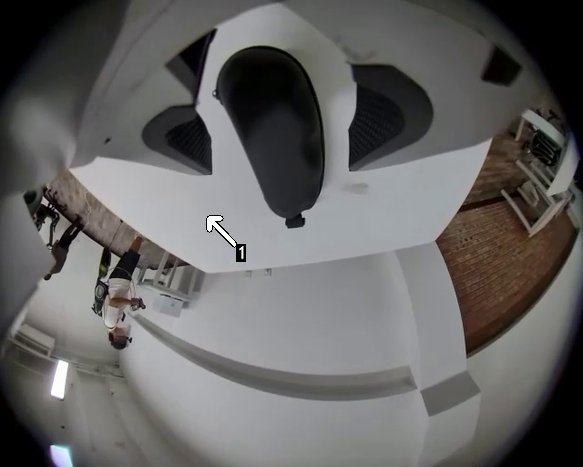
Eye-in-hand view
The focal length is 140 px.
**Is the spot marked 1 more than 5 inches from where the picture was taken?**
yes

